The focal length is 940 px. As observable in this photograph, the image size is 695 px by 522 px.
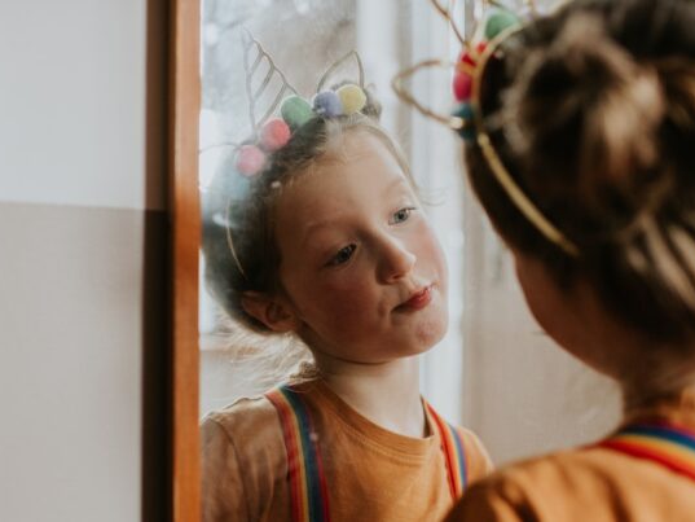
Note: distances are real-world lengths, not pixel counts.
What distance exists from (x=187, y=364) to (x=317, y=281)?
0.43 feet

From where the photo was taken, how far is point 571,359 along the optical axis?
2.68 feet

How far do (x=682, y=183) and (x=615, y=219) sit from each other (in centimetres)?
4

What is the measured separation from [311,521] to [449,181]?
1.05 feet

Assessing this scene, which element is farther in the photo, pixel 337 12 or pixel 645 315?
pixel 337 12

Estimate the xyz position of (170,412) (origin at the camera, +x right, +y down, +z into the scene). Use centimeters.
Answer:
(-15, 13, 80)

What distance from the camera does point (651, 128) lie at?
1.80 ft

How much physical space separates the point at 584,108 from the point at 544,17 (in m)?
0.11

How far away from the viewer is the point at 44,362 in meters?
0.76

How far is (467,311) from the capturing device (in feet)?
2.77

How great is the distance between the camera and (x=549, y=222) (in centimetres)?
62

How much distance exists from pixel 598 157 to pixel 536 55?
9 cm

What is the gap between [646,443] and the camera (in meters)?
0.60

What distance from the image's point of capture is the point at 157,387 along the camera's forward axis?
0.82m

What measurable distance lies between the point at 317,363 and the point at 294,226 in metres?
0.12

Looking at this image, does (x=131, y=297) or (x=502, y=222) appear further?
(x=131, y=297)

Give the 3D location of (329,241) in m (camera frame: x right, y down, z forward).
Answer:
(-0.02, -0.02, 0.80)

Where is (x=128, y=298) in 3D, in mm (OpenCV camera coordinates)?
(-190, 33, 808)

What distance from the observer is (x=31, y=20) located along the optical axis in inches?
30.2

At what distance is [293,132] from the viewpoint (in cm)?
81
